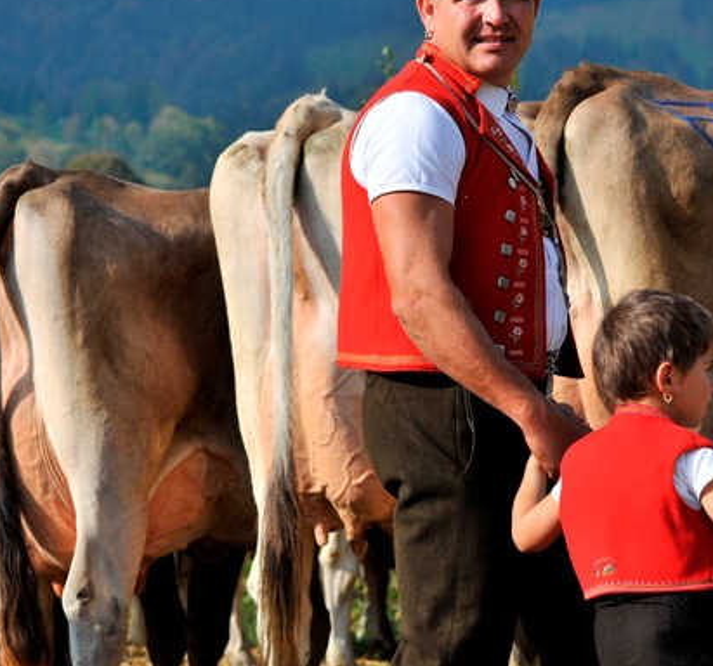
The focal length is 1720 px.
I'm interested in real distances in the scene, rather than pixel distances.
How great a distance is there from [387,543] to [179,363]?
3179 mm

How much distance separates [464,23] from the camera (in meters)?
4.01

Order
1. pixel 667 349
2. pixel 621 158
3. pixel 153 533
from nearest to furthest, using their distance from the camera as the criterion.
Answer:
pixel 667 349, pixel 621 158, pixel 153 533

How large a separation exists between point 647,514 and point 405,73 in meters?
1.13

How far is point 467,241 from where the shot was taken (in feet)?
12.8

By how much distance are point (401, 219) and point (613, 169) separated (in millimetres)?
1975

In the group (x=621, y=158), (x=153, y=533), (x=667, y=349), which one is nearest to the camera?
(x=667, y=349)

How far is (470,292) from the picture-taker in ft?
12.8

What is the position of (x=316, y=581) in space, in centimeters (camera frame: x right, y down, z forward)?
(-16, 101, 705)

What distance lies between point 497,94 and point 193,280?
9.03 feet

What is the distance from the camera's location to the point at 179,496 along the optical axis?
6.61 m

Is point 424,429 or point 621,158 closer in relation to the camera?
point 424,429

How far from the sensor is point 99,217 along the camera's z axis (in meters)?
6.39

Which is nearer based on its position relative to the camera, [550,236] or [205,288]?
[550,236]

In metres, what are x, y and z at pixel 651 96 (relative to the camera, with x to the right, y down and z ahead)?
(1.00, -0.81, 5.86)

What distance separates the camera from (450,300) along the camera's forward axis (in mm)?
3687

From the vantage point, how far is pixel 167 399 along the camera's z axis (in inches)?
253

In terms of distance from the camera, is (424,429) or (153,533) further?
(153,533)

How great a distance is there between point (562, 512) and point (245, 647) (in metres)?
6.65

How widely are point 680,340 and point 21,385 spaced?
3.32 metres

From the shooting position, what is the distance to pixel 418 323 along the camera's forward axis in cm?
372

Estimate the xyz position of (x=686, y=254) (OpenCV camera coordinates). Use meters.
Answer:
(1.06, -0.26, 5.60)

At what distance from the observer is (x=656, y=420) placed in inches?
146
